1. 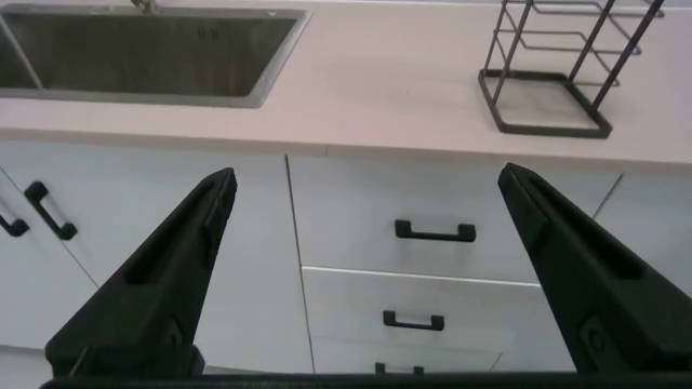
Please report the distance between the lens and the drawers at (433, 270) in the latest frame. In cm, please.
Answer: 52
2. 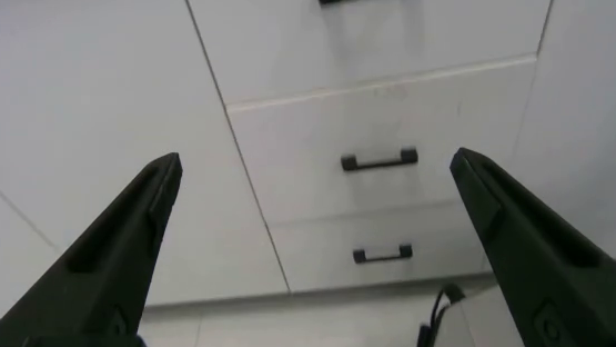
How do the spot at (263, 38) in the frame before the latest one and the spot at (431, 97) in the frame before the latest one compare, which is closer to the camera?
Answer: spot at (431, 97) in the frame before the latest one
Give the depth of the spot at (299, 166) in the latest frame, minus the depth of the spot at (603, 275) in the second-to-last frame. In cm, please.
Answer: 43
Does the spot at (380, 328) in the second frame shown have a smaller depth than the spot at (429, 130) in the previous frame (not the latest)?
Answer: no
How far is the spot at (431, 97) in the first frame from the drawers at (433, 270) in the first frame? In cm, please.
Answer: 25
